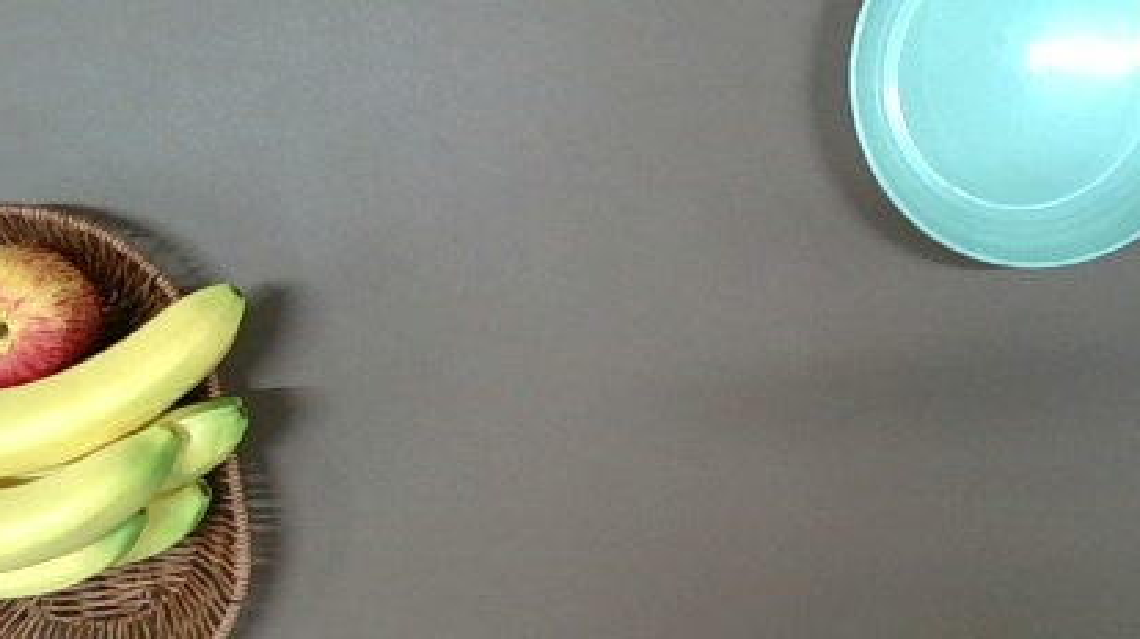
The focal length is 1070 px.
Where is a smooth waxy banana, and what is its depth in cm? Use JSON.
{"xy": [56, 420], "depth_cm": 49.5}
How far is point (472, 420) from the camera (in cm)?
59.0
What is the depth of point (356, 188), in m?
0.566
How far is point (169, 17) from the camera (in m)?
0.548
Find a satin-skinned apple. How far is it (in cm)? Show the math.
Position in the image: (12, 315)
Endpoints: (13, 246), (13, 384)
Apparent size = 384 - 246 = 138 px
True size ~ 6.6 cm
Depth = focal length * true size / apparent size = 1070 * 6.6 / 138 = 51.2 cm
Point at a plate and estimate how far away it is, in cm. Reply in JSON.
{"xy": [1047, 61], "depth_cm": 55.2}
